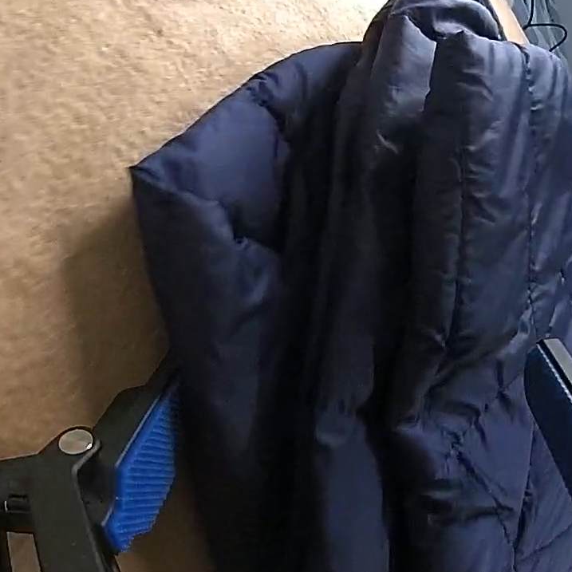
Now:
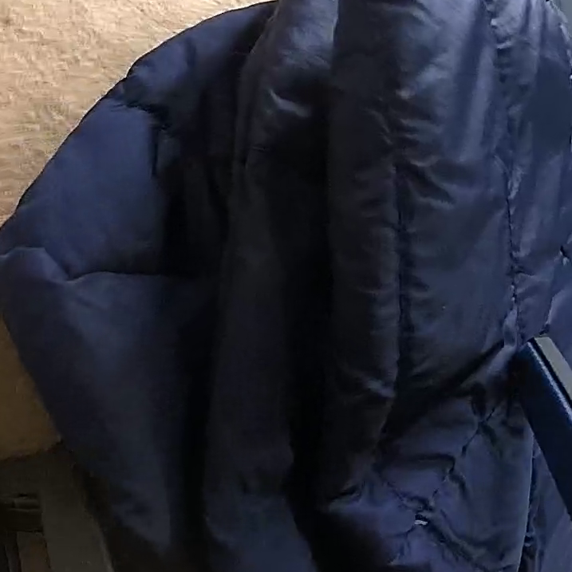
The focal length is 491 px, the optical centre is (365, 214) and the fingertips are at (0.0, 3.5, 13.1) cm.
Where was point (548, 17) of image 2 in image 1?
[568, 84]
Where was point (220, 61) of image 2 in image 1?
[320, 90]
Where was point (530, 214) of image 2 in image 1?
[544, 238]
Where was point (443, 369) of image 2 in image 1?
[477, 338]
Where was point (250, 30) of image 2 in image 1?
[339, 69]
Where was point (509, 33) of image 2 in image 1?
[540, 98]
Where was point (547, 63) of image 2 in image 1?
[565, 122]
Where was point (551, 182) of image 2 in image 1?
[559, 215]
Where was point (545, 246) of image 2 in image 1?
[551, 265]
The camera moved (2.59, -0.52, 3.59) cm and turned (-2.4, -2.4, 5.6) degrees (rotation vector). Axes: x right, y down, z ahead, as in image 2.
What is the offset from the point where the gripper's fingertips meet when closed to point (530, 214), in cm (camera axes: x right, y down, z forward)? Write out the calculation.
Match in image 1: (544, 238)
Lens distortion: too large to triangulate
Depth by eye ~ 13.1 cm
Right of the camera ~ 4.6 cm
Down from the camera ~ 0.0 cm
From the fingertips = (right, down, depth) - fingertips = (4.6, 0.0, 13.1) - (0.0, 3.5, 13.1) = (4.6, -3.5, 0.0) cm
Is that point where the fingertips would close? no
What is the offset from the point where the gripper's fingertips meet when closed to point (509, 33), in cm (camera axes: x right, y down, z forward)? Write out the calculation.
Match in image 1: (540, 98)
Lens distortion: too large to triangulate
Depth by eye ~ 12.5 cm
Right of the camera ~ 4.0 cm
Down from the camera ~ -5.0 cm
From the fingertips = (right, down, depth) - fingertips = (4.0, -5.0, 12.5) - (0.0, 3.5, 13.1) = (4.0, -8.5, -0.6) cm
Is that point where the fingertips would close? no
